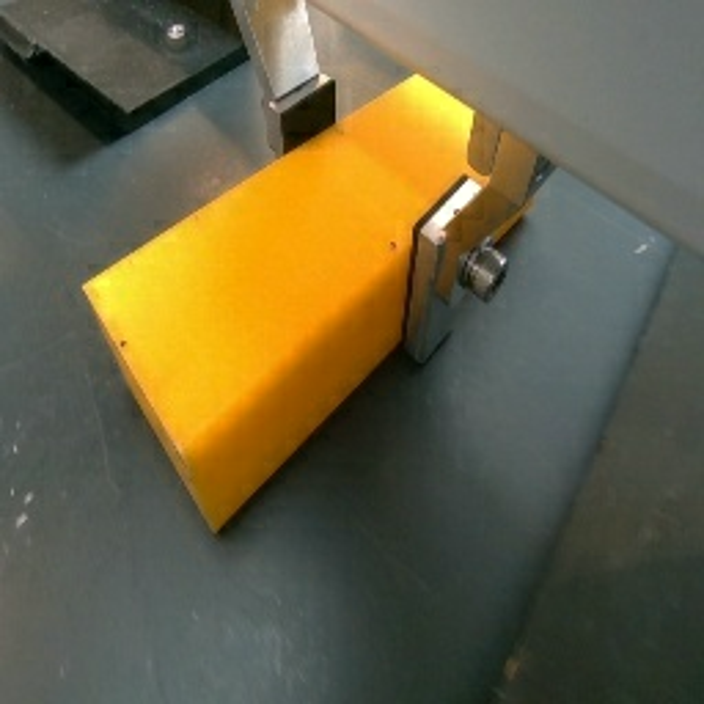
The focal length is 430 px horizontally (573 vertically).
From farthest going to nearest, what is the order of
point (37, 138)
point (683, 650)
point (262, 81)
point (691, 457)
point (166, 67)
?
point (166, 67), point (37, 138), point (262, 81), point (691, 457), point (683, 650)

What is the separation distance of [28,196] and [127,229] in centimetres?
4.5

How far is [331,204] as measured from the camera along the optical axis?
119 millimetres

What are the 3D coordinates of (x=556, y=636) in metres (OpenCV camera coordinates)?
(0.044, 0.044, 0.087)

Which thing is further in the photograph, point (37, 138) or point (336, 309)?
point (37, 138)

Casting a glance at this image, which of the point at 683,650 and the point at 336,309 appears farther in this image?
the point at 336,309

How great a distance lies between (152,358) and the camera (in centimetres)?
9.3

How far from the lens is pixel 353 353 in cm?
11.4

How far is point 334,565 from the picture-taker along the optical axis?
0.107 meters

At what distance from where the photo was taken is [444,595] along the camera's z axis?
10.4 cm

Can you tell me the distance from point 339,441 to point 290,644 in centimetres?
4.2

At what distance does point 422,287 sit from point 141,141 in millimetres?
146

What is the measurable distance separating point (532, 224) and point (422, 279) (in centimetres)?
8.5

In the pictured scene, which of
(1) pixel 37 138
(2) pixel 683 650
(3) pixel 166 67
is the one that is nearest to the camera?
(2) pixel 683 650

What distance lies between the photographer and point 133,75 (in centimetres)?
20.2

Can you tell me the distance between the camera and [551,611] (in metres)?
0.092

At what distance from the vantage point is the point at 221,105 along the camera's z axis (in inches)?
8.05

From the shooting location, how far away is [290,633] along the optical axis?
99 mm

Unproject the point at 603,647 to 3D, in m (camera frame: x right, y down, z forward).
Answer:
(0.049, 0.042, 0.081)

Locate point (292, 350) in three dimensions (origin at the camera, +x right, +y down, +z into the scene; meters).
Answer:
(-0.011, 0.000, 0.095)

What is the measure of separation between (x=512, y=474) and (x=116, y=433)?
11.3 centimetres

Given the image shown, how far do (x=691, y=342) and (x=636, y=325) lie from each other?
29 millimetres

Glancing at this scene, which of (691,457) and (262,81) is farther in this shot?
(262,81)
